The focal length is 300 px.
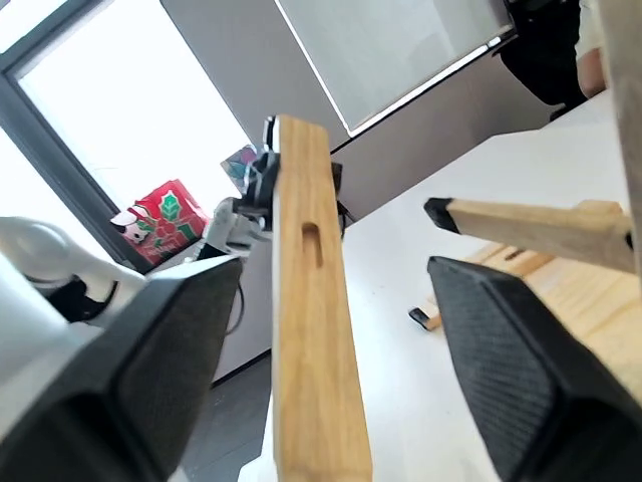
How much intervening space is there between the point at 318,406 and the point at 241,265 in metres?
0.062

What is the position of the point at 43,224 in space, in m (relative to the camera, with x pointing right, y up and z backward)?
(-0.250, 0.028, -0.269)

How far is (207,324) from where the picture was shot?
0.078 meters

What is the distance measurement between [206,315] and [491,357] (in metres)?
0.068

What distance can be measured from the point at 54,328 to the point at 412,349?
306 millimetres

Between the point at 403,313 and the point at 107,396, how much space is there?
1.205ft

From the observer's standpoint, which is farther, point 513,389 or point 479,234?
point 479,234

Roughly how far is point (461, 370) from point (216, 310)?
68mm

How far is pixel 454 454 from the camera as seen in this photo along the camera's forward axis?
0.211m

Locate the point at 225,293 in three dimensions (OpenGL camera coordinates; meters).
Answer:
(-0.029, -0.011, -0.089)

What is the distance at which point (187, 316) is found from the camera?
7.0 centimetres

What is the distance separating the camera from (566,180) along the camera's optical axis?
44.3cm

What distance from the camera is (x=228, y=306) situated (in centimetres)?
9.1

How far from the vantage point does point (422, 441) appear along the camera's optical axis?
0.232 metres

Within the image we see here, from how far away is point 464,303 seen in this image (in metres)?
0.078

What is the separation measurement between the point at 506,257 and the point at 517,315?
0.320m

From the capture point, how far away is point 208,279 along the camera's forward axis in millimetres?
79

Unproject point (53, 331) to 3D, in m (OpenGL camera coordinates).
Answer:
(-0.188, -0.052, -0.210)

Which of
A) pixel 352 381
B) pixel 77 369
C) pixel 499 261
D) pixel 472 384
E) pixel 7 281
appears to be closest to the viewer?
pixel 77 369

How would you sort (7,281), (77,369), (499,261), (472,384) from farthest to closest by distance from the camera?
(499,261)
(7,281)
(472,384)
(77,369)

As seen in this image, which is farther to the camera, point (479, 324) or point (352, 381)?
point (352, 381)

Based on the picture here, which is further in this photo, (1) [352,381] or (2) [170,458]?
(1) [352,381]

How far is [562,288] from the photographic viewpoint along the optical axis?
10.79 inches
